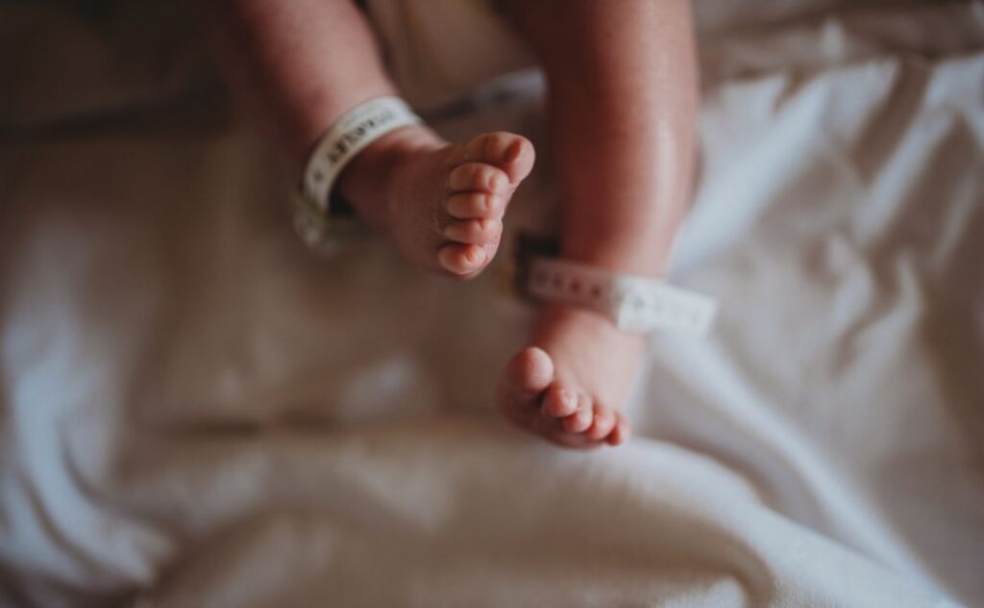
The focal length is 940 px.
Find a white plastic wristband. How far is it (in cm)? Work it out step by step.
Pixel: (622, 296)
Edge pixels: (529, 275), (712, 320)
Span in the image = sqrt((712 - 529)^2 + (320 - 275)^2) = 188 px
Real span: about 4.5 cm
Distance from the camera = focal length * real span / span in the image = 940 * 4.5 / 188 = 22.5 cm
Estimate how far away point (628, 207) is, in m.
0.218
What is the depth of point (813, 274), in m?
0.247
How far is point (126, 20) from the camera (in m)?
0.299
